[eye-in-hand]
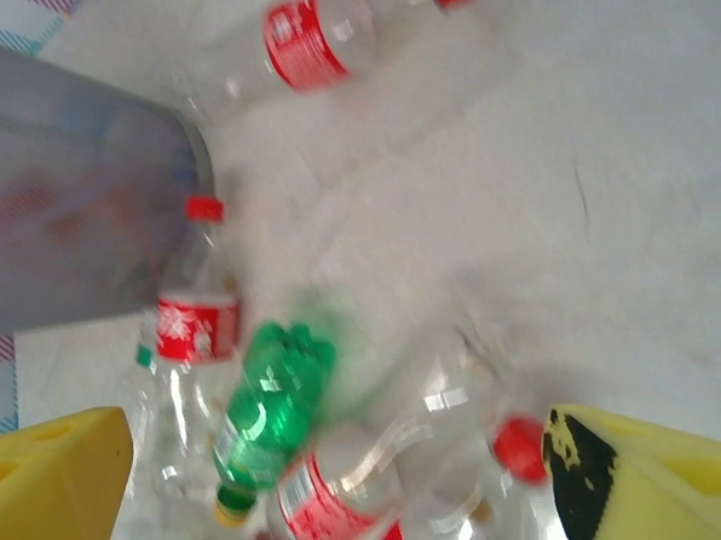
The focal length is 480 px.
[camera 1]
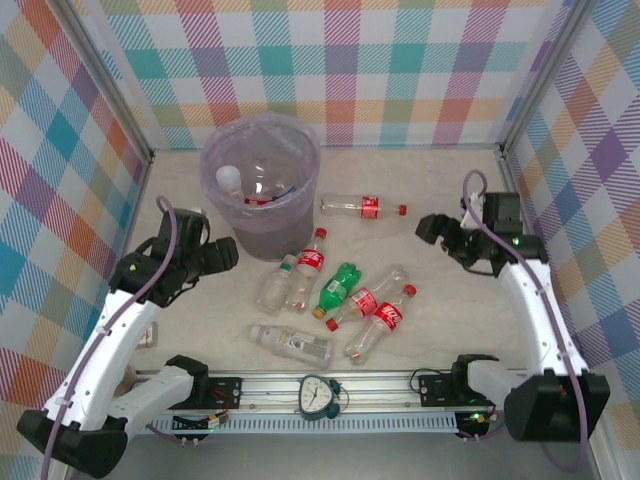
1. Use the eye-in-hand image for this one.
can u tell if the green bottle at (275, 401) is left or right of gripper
Left.
